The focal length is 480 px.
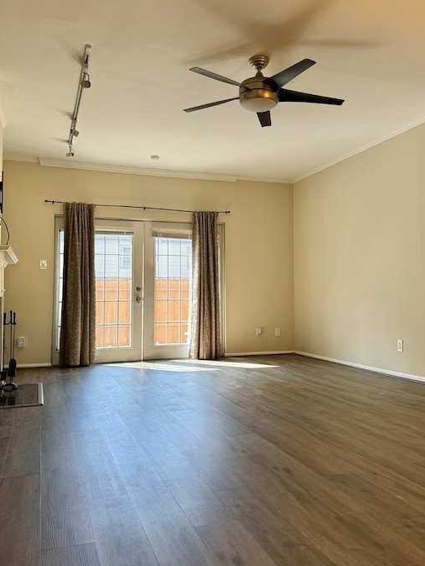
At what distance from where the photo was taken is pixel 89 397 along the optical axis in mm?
4560

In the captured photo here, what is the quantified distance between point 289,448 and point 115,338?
4467mm

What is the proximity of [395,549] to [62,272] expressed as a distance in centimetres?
568

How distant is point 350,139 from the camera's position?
5738 mm

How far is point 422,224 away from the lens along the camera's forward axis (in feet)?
16.6

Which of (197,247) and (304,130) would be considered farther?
(197,247)

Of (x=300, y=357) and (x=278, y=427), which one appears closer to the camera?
(x=278, y=427)

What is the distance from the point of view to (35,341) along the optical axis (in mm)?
6578

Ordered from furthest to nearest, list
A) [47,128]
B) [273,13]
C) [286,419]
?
[47,128] → [286,419] → [273,13]

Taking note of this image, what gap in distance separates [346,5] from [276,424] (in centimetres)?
288

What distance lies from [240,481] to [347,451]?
0.80 m

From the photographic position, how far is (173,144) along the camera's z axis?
5.93m

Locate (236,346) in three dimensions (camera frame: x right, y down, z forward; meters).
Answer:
(0.38, 1.00, 7.59)

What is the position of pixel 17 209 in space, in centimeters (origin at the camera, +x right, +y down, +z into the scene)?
(-263, -99, 656)

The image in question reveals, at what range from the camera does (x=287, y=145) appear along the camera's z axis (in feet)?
19.8

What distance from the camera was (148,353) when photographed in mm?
7157

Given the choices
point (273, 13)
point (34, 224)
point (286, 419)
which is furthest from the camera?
point (34, 224)

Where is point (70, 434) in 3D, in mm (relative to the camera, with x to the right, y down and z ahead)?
(-963, 1024, 3347)

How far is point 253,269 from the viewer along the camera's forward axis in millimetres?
7699

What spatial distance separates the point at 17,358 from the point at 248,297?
11.3 ft

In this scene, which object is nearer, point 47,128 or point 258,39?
point 258,39

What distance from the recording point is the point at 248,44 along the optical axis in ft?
11.5

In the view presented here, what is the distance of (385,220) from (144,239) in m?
3.41
